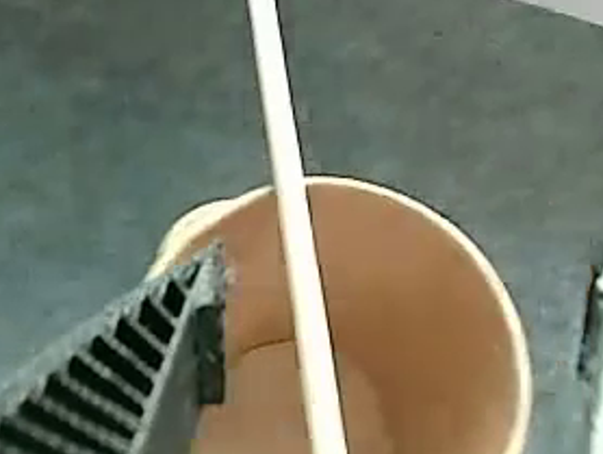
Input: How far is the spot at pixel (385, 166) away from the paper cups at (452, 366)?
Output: 0.200 m
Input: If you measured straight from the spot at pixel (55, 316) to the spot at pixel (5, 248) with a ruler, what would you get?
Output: 0.035 m
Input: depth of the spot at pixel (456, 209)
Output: 0.402 m
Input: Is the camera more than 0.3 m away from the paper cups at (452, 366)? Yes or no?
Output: no
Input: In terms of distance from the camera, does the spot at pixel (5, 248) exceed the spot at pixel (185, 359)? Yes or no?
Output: yes
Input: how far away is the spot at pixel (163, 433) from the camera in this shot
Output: 0.107 m
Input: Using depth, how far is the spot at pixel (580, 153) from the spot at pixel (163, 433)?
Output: 0.341 m
